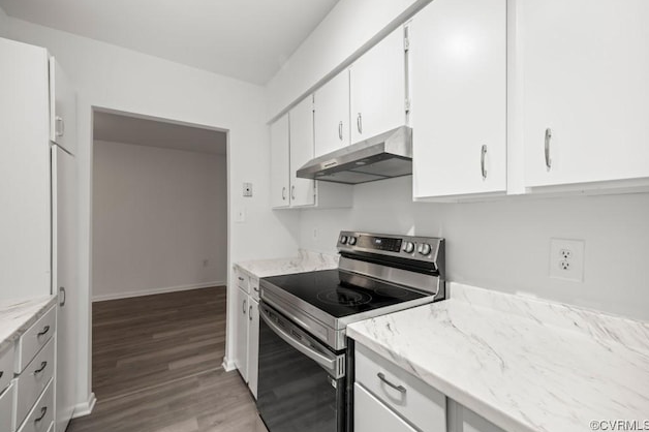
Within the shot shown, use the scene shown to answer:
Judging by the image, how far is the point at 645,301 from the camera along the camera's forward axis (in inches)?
31.9

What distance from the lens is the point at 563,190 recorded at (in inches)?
30.8

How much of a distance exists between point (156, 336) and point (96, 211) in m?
2.57

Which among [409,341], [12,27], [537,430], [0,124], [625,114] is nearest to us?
[537,430]

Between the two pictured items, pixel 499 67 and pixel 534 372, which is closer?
pixel 534 372

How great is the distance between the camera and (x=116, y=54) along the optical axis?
6.43 ft

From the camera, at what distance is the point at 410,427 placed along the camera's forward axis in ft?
2.55

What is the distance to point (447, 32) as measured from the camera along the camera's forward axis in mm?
1016

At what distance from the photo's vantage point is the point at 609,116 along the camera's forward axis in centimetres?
66

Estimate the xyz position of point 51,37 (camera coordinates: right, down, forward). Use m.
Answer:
(-1.78, -1.16, 1.77)

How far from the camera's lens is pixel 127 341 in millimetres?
2782

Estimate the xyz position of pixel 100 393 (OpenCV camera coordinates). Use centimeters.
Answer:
(-162, 128, 195)

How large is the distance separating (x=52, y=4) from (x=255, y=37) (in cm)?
114

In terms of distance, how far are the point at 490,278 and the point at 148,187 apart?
5.07 m

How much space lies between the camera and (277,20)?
5.64 ft

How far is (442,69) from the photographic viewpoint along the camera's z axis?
3.40 feet

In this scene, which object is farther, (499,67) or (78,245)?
(78,245)

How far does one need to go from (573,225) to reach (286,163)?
5.85 ft

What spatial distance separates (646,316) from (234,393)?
221cm

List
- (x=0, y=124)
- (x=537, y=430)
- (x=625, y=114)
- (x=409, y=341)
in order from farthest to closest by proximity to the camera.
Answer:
(x=0, y=124), (x=409, y=341), (x=625, y=114), (x=537, y=430)

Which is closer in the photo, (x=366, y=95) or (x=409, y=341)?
(x=409, y=341)

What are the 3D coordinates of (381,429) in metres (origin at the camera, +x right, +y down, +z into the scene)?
(0.18, 0.67, 0.86)

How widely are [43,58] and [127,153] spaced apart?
3.64 metres
